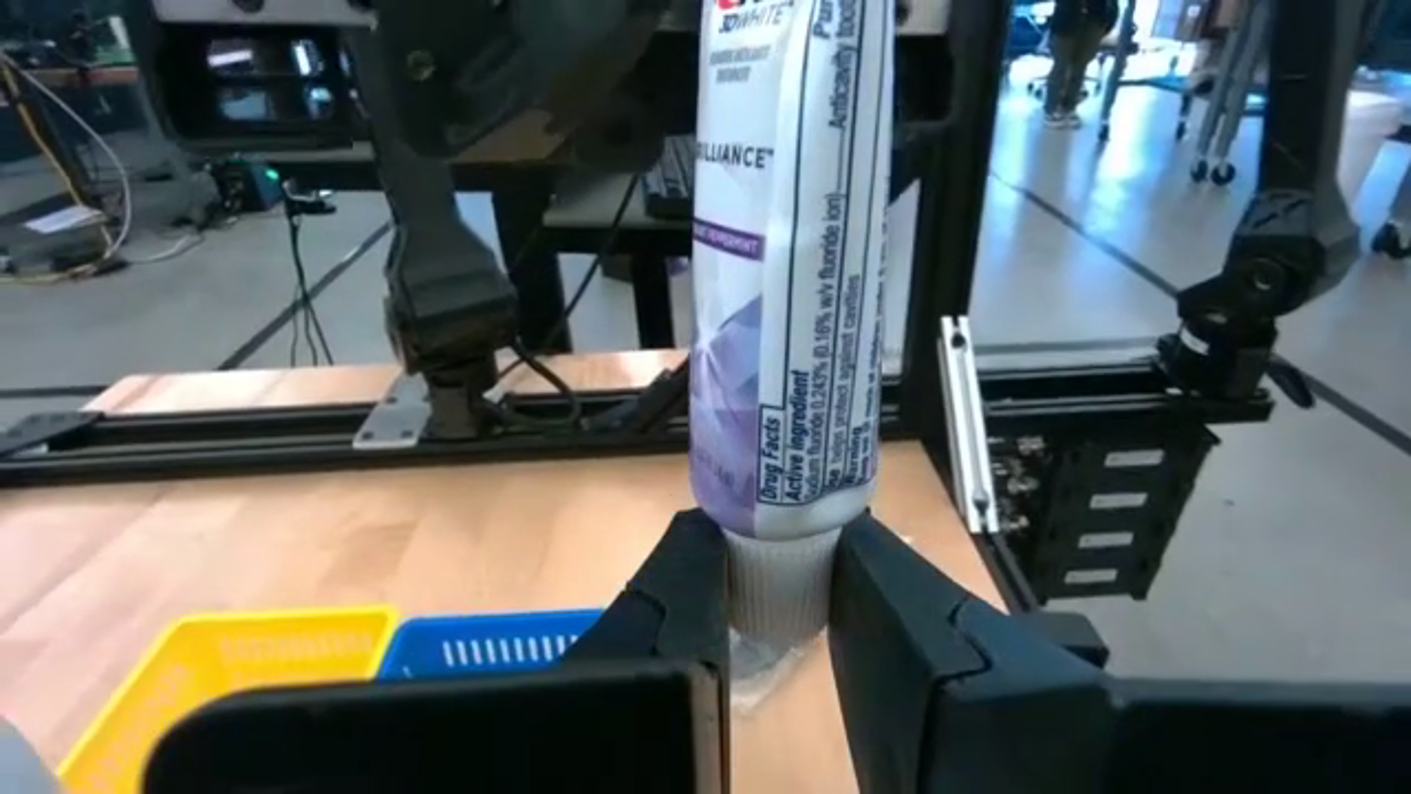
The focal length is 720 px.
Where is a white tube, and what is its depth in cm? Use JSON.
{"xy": [796, 54], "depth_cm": 7.3}
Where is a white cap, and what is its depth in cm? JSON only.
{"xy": [781, 570], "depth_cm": 8.8}
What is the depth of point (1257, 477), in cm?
173.7
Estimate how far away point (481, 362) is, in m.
0.55
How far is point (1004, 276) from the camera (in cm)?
288.7
